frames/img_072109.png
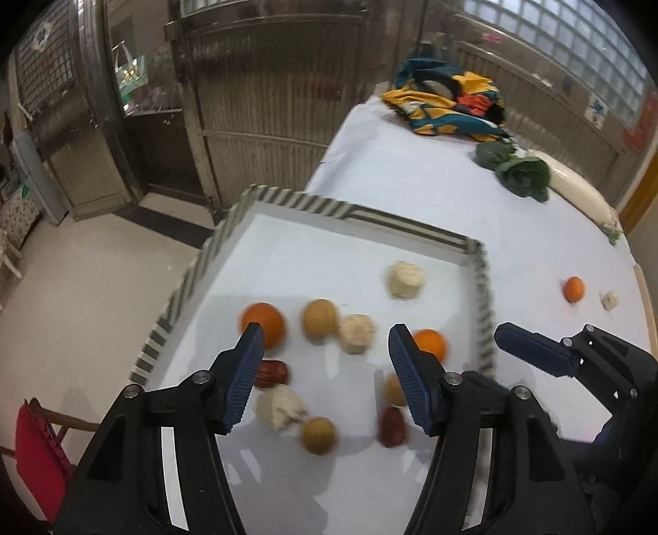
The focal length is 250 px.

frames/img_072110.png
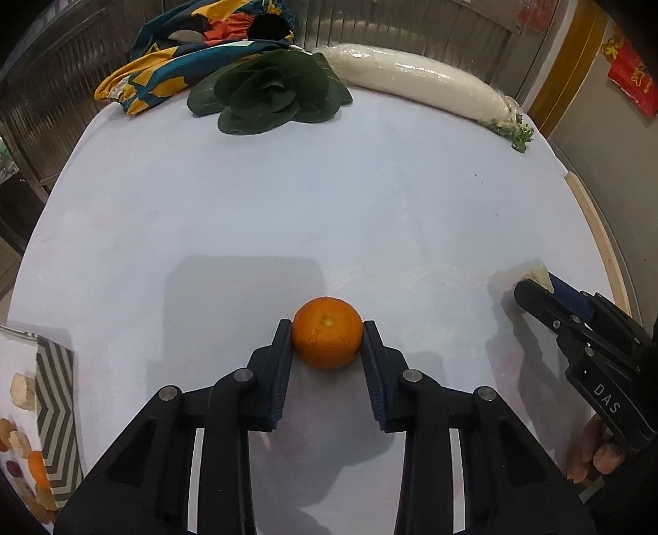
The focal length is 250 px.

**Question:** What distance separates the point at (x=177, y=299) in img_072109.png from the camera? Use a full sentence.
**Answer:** Judging by eye, the point at (x=177, y=299) in img_072109.png is 15.6cm from the camera.

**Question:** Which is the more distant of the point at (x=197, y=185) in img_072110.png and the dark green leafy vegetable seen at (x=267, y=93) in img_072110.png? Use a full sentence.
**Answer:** Of the point at (x=197, y=185) in img_072110.png and the dark green leafy vegetable seen at (x=267, y=93) in img_072110.png, the camera is farther from the dark green leafy vegetable seen at (x=267, y=93) in img_072110.png.

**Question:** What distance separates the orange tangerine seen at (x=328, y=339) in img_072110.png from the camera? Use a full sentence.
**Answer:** The camera sees the orange tangerine seen at (x=328, y=339) in img_072110.png at a depth of 10.3cm.

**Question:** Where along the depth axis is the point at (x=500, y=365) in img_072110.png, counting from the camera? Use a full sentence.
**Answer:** The z-distance from the camera to the point at (x=500, y=365) in img_072110.png is 13.1cm.

